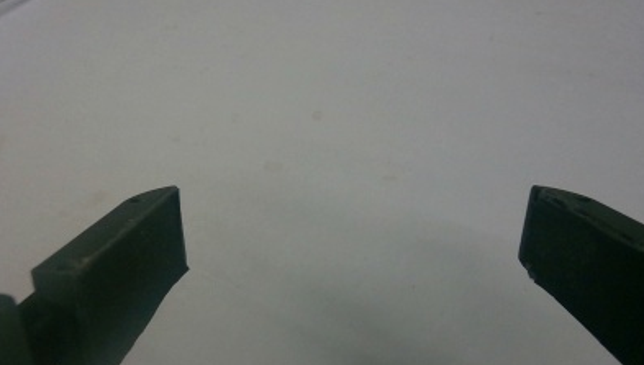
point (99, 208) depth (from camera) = 0.172m
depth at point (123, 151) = 0.197m
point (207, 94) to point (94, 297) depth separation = 0.163m
